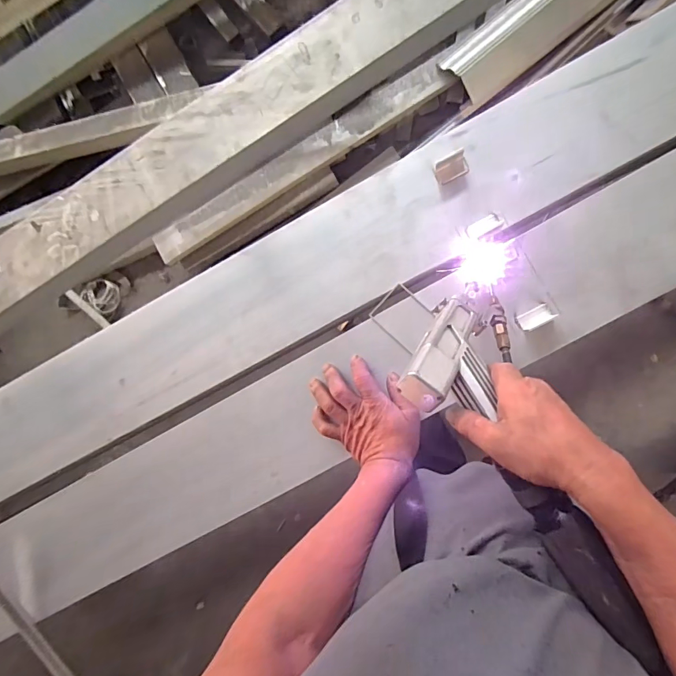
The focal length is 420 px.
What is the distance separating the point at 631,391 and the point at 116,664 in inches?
72.95

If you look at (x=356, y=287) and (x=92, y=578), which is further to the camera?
(x=92, y=578)

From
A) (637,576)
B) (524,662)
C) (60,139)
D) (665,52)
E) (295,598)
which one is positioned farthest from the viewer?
(60,139)

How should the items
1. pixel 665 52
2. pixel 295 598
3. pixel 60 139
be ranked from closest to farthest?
pixel 295 598 < pixel 665 52 < pixel 60 139

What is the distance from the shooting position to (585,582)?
321mm

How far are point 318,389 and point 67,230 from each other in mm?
536

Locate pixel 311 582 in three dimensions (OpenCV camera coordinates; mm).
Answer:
(-19, 208, 372)

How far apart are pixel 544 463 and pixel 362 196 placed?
394mm

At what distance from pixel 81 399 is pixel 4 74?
1303mm

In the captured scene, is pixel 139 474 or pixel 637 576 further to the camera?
pixel 139 474

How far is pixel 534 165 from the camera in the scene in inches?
19.90

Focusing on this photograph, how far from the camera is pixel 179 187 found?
719 mm

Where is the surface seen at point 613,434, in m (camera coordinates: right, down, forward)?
(0.808, 0.279, 1.158)

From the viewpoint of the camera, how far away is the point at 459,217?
20.94 inches

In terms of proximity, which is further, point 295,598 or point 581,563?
point 295,598

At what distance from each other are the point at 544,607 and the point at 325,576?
181mm

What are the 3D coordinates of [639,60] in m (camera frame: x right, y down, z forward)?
(0.378, -0.347, 0.474)

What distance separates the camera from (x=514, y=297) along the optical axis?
52.0 cm

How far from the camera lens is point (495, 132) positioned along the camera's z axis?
51.6 centimetres

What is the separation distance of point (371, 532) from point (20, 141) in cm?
156.1

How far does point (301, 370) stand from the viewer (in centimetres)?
57.3

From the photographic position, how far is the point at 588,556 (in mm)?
319

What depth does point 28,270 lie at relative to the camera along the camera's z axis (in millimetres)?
765
